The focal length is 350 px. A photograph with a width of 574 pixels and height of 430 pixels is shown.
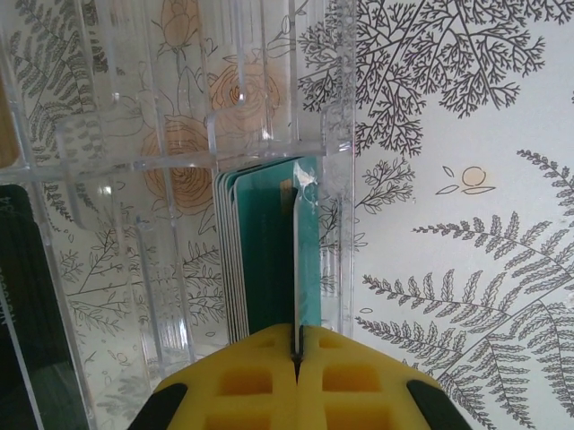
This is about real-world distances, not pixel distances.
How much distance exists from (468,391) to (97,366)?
0.200 meters

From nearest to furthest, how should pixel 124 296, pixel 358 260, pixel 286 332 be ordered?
pixel 286 332, pixel 358 260, pixel 124 296

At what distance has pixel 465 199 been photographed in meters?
0.125

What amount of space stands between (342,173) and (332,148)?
0.010m

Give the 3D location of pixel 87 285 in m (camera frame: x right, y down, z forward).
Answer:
(-0.111, 0.038, 0.189)

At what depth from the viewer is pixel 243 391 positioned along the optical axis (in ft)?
0.235

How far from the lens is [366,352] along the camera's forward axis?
0.074 metres

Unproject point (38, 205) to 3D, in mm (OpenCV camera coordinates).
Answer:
(-133, -5, 183)

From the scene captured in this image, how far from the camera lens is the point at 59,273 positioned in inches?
7.57

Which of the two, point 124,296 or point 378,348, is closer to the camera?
point 378,348

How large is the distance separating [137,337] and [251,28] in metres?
0.164

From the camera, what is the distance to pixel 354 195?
136 millimetres

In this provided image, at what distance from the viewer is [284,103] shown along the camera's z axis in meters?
0.133

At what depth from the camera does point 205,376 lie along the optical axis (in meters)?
0.066

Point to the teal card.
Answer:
(269, 251)

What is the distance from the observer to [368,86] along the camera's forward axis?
0.406ft

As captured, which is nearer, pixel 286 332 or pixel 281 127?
pixel 286 332

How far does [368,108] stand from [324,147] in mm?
21

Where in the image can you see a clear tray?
[179,153]
